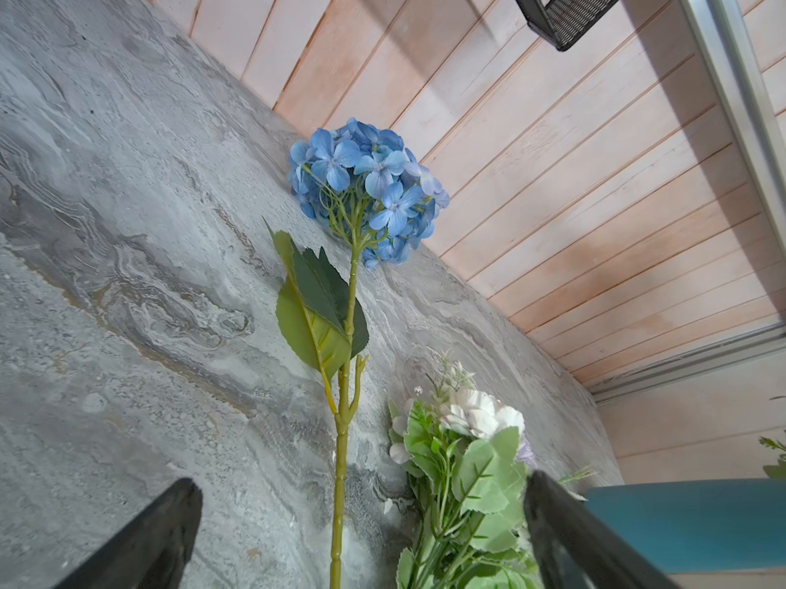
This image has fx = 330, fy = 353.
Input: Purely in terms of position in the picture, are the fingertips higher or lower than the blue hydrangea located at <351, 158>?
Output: lower
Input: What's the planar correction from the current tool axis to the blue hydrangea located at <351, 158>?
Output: left: 0.004 meters, up: 0.065 meters
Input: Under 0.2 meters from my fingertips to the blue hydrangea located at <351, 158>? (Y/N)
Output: N
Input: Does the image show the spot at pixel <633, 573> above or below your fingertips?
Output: below
